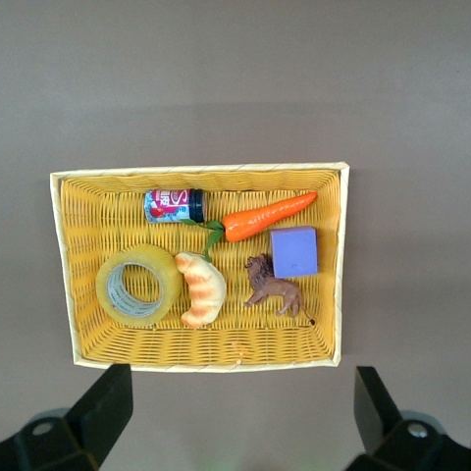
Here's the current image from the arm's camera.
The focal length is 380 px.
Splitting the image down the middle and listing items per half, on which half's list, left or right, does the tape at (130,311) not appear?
Right.
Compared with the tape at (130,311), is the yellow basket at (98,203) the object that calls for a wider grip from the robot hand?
Yes.
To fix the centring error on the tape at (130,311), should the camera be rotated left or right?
Left.
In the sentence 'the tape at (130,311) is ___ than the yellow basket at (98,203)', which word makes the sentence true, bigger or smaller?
Smaller.
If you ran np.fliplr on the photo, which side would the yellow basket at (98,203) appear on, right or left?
Right.
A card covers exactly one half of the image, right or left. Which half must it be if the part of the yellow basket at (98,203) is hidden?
Left.
